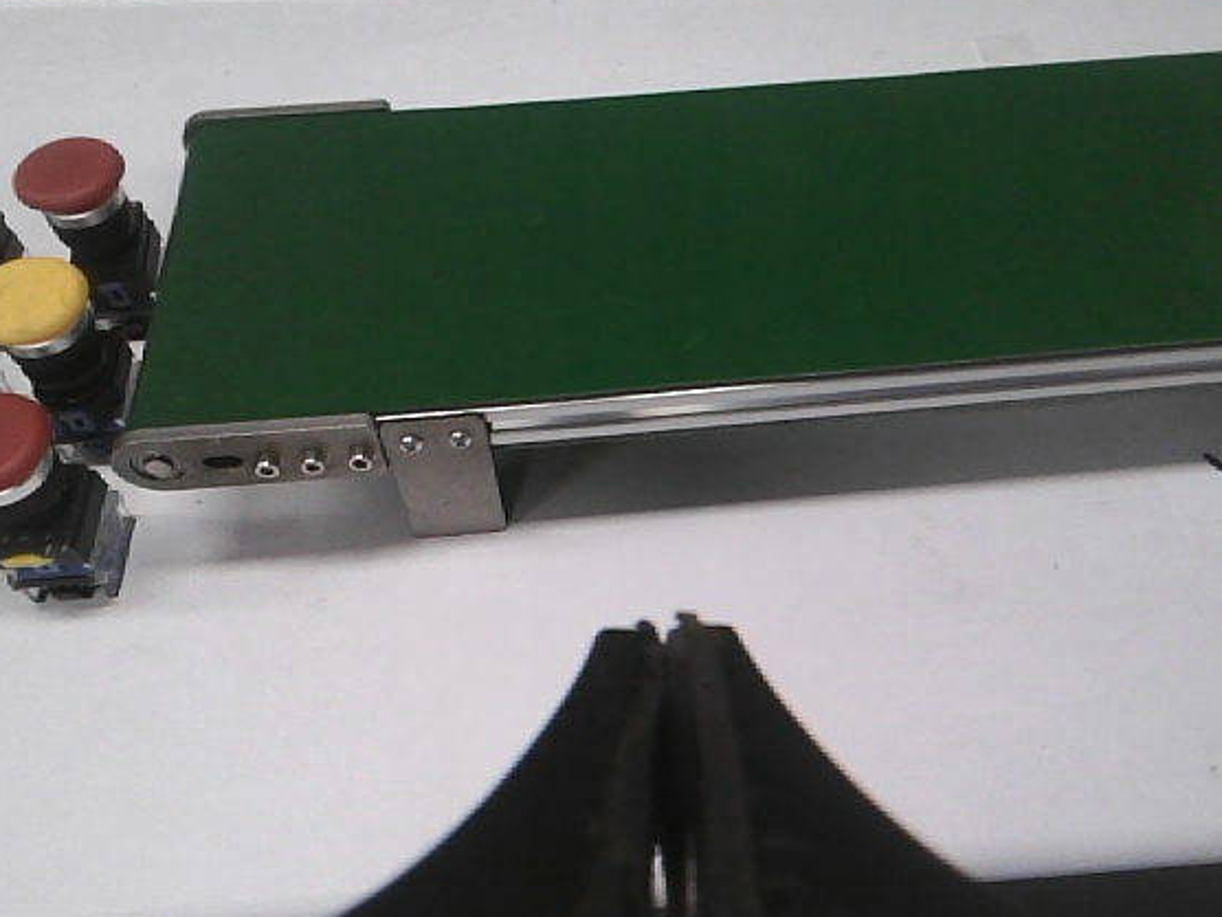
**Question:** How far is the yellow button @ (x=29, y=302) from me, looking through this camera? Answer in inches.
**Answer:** 14.3 in

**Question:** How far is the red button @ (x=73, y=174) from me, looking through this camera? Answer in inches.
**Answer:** 15.6 in

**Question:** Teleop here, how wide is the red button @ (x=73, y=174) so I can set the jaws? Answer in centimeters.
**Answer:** 3.7 cm

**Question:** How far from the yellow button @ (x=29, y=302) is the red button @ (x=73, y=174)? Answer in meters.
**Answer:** 0.062 m

